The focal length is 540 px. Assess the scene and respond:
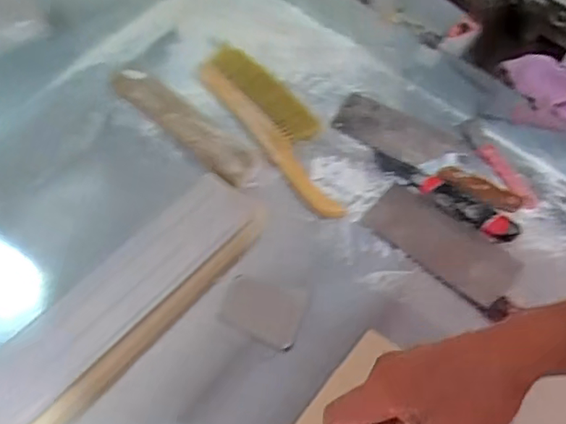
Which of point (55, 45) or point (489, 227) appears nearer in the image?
point (489, 227)

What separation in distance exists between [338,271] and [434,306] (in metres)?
0.133

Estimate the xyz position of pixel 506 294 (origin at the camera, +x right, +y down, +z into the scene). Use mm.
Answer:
(296, 109, 722)

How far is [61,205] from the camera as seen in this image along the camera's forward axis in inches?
30.91

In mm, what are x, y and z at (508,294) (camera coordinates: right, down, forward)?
(299, 109, 722)

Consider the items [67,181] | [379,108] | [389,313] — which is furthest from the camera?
[379,108]

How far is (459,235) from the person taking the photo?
30.35 inches

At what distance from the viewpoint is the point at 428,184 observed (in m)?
0.795

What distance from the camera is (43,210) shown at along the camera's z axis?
30.75 inches

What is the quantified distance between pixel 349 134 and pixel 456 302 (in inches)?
11.77

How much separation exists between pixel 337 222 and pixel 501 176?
10.98 inches

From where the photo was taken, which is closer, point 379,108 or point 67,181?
point 67,181

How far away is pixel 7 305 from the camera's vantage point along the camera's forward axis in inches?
28.02

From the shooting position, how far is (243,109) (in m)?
0.831

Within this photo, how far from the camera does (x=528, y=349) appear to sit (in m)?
0.361

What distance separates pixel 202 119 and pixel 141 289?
26.9 cm

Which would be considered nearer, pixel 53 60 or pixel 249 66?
pixel 249 66

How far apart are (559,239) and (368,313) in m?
0.310

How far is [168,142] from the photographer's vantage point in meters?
0.804

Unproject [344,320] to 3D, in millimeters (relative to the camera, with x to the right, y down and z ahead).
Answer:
(79, 139, 695)

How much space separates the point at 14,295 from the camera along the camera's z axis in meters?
0.717

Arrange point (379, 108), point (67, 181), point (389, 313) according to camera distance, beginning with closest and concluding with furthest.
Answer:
point (389, 313) < point (67, 181) < point (379, 108)

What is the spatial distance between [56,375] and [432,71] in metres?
0.706
